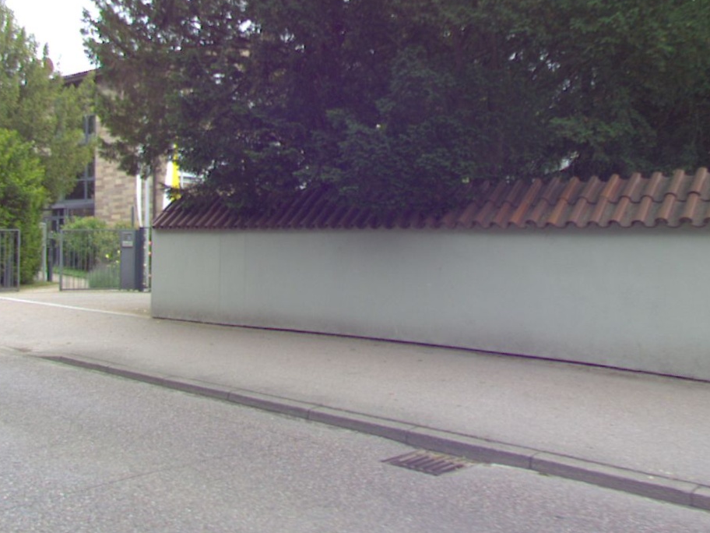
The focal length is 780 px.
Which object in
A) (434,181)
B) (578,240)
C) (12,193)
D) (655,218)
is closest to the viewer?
(655,218)

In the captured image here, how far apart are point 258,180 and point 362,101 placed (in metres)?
2.60

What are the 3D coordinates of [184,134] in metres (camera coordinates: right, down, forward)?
(-2.75, -2.08, 12.38)

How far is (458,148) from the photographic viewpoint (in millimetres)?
8573

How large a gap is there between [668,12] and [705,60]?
83cm

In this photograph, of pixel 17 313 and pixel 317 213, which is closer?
pixel 317 213

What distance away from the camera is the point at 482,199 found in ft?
30.1

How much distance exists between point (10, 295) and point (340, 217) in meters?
12.5

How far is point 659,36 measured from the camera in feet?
23.6

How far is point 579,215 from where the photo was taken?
811 centimetres

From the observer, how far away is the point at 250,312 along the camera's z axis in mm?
11449

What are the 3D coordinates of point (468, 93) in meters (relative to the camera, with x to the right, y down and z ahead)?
(1.24, -1.84, 8.46)

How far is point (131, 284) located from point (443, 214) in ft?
44.6

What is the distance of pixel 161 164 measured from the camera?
40.7 ft

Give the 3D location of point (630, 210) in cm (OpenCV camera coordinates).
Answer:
(277, -55, 786)

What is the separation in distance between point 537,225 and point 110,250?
2566 centimetres

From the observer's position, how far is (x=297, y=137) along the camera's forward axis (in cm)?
1004

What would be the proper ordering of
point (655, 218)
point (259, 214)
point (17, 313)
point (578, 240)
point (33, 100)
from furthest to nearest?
point (33, 100)
point (17, 313)
point (259, 214)
point (578, 240)
point (655, 218)

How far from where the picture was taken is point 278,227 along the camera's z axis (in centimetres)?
1098

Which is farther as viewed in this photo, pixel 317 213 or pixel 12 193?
pixel 12 193

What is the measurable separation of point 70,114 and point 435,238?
2048 cm

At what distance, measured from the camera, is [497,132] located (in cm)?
846

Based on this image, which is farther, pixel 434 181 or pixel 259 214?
pixel 259 214
